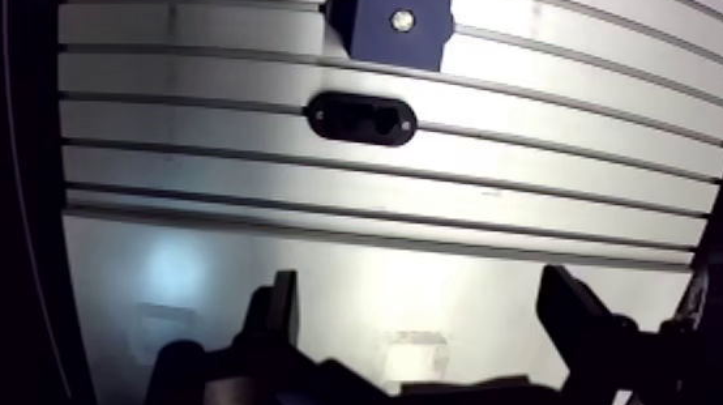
> So is the desk at <461, 285> further from the camera than 90 centimetres, would you say?
No
> So is the matte blue square block at <371, 33> further from the camera than 60 centimetres, would you say?
No
> So is point <71, 153> further from the camera than 60 centimetres, would you say?
No
> So is the glossy black oval holder at <363, 119> further from the camera than 20 centimetres, would you say?
Yes
> So is point <97, 179> further from the camera than 80 centimetres, would you say?
No
> So is point <342, 318> further from the camera than 80 centimetres, would you say?
No
> Which object has the greater depth, point <714, 132> or point <590, 302>?
Point <714, 132>
